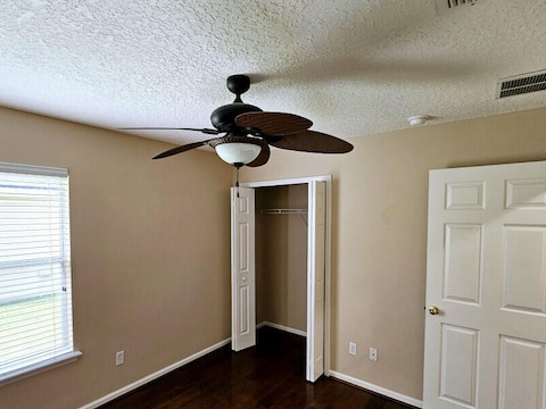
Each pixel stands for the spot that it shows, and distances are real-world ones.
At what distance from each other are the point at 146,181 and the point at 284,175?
4.88 ft

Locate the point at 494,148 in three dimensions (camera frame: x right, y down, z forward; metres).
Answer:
(1.61, -0.40, 2.52)

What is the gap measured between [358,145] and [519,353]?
1.98 metres

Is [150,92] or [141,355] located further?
[141,355]

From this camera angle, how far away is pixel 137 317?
274 centimetres

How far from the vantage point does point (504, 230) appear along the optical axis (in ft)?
7.68

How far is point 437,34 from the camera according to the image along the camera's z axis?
1.41 m

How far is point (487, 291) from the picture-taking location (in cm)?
238

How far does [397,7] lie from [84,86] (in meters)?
1.62

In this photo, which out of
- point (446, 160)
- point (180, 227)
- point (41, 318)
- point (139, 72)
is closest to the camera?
point (139, 72)

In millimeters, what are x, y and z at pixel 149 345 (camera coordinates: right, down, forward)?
(-1233, 1410, 2842)

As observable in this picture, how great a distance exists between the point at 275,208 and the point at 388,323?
2.17 meters

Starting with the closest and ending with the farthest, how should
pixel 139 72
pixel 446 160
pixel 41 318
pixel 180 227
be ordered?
1. pixel 139 72
2. pixel 41 318
3. pixel 446 160
4. pixel 180 227

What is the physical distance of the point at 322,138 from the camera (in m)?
1.58

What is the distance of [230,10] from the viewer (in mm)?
1165

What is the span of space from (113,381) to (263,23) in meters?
2.96

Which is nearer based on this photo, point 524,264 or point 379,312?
point 524,264

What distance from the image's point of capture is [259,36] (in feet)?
4.37

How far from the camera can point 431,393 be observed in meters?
2.53

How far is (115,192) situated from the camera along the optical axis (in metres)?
2.60

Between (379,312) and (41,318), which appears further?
(379,312)

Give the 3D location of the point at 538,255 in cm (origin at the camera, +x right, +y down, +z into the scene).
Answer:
(173, 35, 224)

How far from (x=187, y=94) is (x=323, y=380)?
9.51 ft
